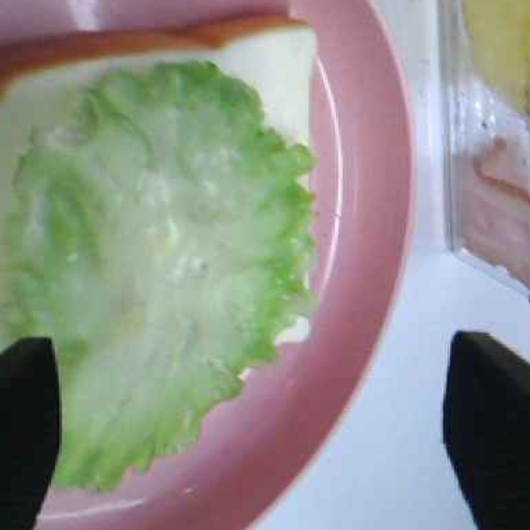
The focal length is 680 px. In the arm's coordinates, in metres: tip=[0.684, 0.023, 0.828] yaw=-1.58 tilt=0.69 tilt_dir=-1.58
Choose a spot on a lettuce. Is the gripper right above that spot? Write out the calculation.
Lettuce: pixel (160, 244)
Going straight down, the gripper lands at: (79, 257)
Gap right in the picture ≈ 0.024 m
Gap up in the picture ≈ -0.004 m
Picture right, in the arm's axes = (cos(yaw), sin(yaw)) = (cos(-1.58), sin(-1.58)) = (-0.009, -1.000)
Picture up, in the arm's axes = (-sin(yaw), cos(yaw)) = (1.000, -0.009)
Move = gap right × picture right + gap up × picture up = 0.024 × (-0.009, -1.000) + (-0.004) × (1.000, -0.009) = (-0.004, -0.024) m
Goal = tip + move = (0.684, 0.023) + (-0.004, -0.024) = (0.680, -0.001) m
Length of the move = √((-0.004)² + (-0.024)²) = 0.024 m
Lined up (within 0.02 m)? 0.024 ≥ 0.02, so no
